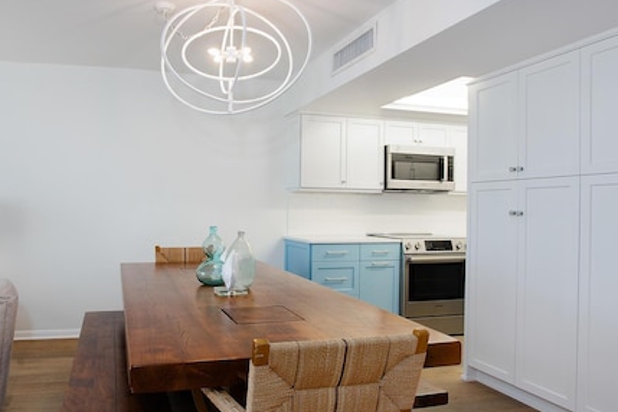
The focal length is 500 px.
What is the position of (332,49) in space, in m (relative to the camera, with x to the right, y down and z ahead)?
(0.15, -1.14, 3.70)

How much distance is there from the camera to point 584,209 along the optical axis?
273cm

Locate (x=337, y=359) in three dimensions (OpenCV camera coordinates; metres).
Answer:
(0.07, 0.38, 1.23)

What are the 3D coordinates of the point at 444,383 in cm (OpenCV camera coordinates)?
(87, 117, 336)

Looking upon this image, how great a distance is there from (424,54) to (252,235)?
2.36 metres

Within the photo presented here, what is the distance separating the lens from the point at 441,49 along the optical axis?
9.18 ft

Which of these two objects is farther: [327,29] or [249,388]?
[327,29]

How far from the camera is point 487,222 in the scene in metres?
3.37

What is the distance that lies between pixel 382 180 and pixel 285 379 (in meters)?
3.67

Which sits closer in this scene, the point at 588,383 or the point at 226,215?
the point at 588,383

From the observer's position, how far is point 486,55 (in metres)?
2.95

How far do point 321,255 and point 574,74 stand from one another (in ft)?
7.22

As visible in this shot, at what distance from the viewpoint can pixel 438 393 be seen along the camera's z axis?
177 centimetres

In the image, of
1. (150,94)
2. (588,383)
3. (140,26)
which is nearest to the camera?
(588,383)

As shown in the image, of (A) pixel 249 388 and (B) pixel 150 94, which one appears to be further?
(B) pixel 150 94

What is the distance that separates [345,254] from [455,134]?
5.81 ft

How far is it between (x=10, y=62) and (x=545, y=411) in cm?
453

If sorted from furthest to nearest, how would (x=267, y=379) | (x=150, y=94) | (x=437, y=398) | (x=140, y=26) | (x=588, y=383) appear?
(x=150, y=94) → (x=140, y=26) → (x=588, y=383) → (x=437, y=398) → (x=267, y=379)

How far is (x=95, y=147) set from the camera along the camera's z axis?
162 inches

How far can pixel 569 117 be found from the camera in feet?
9.27

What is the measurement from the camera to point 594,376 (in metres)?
2.64

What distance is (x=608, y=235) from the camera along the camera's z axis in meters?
2.61

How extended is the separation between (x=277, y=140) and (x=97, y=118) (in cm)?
163
